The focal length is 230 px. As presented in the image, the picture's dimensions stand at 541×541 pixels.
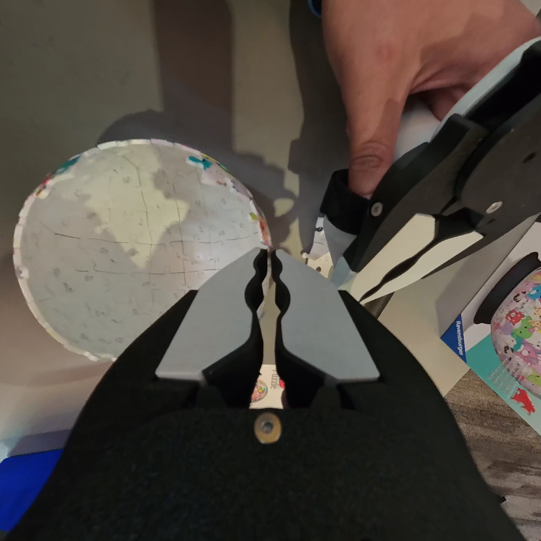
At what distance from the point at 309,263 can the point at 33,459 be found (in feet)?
1.525

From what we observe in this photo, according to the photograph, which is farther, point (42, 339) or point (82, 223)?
point (42, 339)

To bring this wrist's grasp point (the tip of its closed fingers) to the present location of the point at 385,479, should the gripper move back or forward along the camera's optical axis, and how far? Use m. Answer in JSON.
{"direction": "back", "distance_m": 0.101}

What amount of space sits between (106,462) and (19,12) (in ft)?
0.834

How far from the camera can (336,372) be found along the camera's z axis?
6.4 centimetres

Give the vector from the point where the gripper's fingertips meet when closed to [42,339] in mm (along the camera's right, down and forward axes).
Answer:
(-247, 85, 103)

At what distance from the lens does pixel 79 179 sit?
0.118m

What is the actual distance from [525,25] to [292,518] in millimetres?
170

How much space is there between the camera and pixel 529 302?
7.87 inches

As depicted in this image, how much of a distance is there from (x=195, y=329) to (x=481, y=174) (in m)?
0.111

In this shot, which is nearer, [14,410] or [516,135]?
[516,135]

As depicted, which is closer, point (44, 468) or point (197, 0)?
point (197, 0)

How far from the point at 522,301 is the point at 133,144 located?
1.052 ft

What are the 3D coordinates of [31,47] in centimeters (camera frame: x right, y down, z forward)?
(-15.7, -14.6, 14.9)

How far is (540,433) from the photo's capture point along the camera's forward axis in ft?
0.565

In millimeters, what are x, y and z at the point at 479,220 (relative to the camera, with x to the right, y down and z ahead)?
(100, -24, 108)

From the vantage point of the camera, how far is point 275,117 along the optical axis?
0.563ft

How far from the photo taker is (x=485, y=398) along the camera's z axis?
1.341m

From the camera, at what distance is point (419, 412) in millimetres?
56

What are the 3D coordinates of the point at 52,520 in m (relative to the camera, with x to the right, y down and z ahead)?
(-0.036, 0.042, 0.038)

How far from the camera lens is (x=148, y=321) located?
0.554ft

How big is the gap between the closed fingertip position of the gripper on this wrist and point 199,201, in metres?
0.067

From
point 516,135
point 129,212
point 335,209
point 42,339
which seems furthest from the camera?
point 42,339

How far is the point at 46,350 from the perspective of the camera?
0.252 m

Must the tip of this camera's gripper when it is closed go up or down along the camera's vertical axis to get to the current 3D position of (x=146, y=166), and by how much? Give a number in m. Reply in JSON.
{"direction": "up", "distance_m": 0.049}

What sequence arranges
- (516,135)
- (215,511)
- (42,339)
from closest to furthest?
(215,511)
(516,135)
(42,339)

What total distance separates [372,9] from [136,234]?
0.605ft
